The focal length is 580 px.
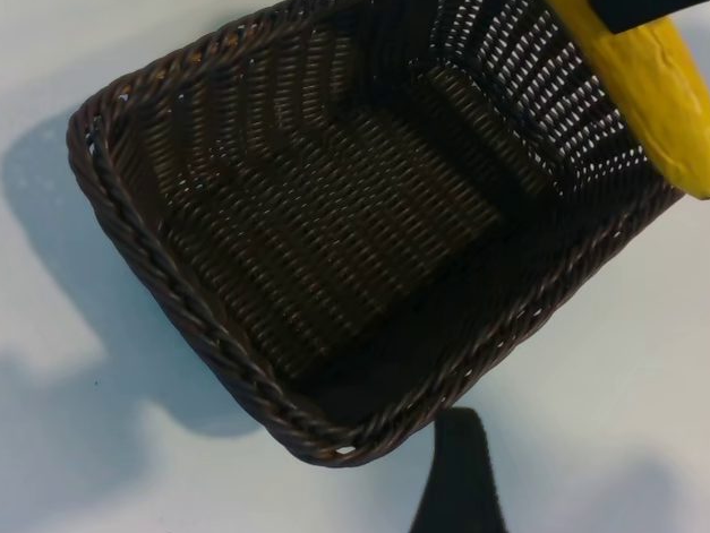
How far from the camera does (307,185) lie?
24.7 centimetres

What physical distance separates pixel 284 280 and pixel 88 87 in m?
0.124

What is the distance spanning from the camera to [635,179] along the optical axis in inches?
9.15

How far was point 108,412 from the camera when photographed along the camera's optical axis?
0.723 feet

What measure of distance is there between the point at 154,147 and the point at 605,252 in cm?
16.4

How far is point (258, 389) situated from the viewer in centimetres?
16.9

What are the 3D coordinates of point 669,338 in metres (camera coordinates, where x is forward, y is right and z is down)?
(0.277, 0.148, 0.034)

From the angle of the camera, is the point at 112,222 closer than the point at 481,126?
Yes

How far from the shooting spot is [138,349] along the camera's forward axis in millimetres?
229

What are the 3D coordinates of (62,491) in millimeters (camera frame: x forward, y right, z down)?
(209, -102, 78)

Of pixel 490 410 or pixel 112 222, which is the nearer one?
pixel 112 222

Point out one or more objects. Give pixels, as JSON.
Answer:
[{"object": "banana", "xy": [661, 96]}]

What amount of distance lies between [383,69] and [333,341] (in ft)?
0.411

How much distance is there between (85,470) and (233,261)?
90mm

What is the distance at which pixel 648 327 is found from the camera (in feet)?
0.907

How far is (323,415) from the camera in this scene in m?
0.171

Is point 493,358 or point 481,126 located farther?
point 481,126

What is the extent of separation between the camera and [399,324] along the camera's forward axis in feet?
0.758
